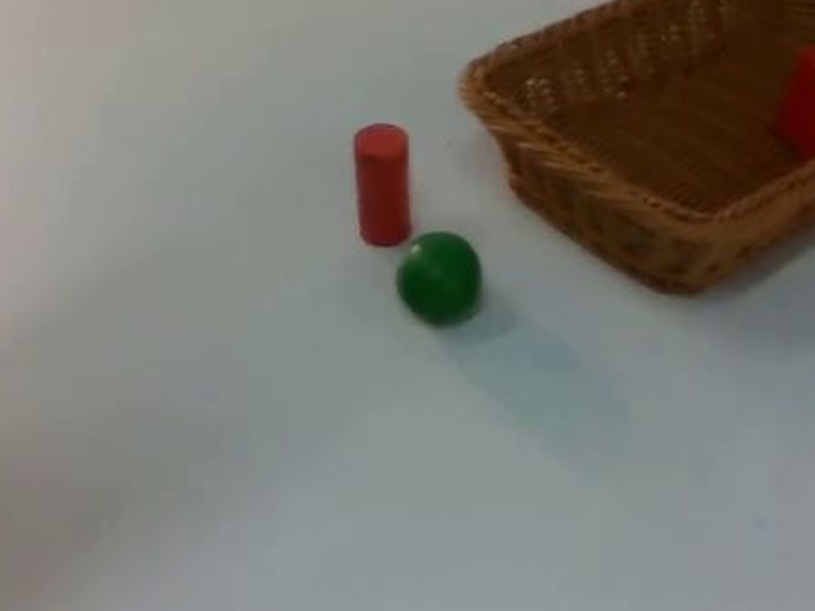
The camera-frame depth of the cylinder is 57.7 centimetres.
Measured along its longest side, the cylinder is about 6.3 centimetres.
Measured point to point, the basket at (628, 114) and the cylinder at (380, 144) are 18.0 centimetres apart.
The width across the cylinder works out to 2.7 centimetres.
